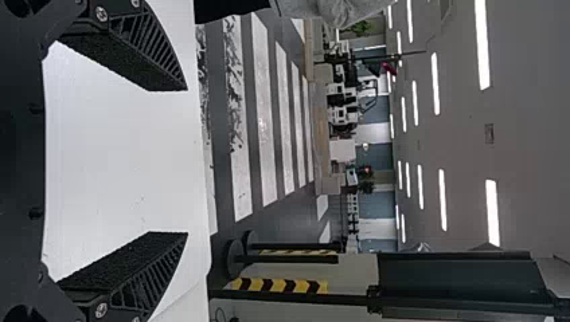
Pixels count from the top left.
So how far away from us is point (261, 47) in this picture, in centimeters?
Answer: Around 354.3cm.
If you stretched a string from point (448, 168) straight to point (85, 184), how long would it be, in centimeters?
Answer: Around 613.6cm.
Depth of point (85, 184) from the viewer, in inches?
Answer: Around 16.1in.
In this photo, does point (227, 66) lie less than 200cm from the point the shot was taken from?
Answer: No.
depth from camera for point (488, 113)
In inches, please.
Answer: Around 144.2in.
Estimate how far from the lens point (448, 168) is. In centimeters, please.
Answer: Around 556.3cm.
